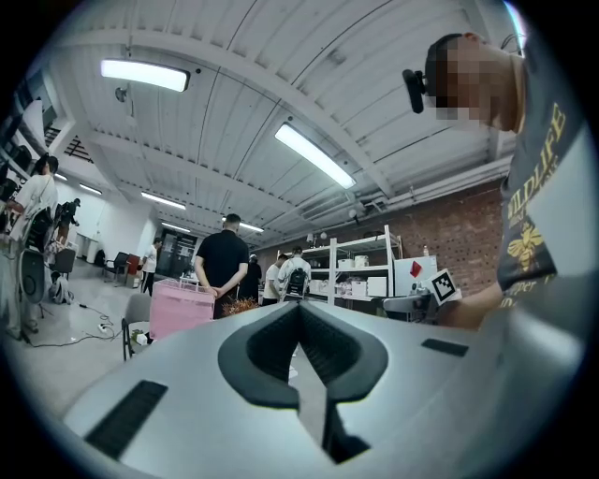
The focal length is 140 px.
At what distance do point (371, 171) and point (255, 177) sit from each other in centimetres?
201.0

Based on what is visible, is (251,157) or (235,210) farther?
(235,210)

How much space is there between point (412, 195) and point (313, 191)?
1.81 metres

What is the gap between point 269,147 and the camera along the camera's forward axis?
183.4cm

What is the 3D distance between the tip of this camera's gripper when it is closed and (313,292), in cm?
274.7

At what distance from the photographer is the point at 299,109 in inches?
44.10

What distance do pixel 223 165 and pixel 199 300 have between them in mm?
2414

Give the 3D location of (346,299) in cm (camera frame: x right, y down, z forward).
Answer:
(98.1, 127.8, 262.3)

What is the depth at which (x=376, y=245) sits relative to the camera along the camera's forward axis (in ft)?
7.46

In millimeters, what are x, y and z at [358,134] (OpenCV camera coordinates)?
(777, -1312, 1486)

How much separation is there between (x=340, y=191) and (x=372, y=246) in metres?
1.21

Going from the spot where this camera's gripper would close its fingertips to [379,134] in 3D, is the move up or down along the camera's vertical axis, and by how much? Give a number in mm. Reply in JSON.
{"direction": "up", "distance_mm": 1366}

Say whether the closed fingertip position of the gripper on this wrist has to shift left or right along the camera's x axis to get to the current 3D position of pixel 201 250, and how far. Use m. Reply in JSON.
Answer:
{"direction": "left", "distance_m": 0.988}

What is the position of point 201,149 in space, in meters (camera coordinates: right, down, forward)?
(-1.568, -1.427, 1.811)

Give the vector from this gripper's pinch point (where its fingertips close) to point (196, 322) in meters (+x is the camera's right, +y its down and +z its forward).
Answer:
(-0.540, 0.395, 0.463)

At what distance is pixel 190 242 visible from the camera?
5.33 metres

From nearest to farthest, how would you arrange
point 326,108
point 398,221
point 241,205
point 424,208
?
point 326,108, point 424,208, point 398,221, point 241,205

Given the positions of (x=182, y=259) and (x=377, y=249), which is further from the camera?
(x=182, y=259)

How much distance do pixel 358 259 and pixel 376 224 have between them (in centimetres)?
102.5

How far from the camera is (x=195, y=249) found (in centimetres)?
542.4

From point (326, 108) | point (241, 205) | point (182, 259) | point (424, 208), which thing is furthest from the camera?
point (182, 259)

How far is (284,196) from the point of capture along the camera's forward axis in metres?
3.07

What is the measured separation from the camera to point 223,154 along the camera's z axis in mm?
1960

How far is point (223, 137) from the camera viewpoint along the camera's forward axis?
163.5 cm

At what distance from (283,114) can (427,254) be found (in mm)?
2629

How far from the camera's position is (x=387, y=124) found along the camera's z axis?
49.93 inches

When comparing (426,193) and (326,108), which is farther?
(426,193)
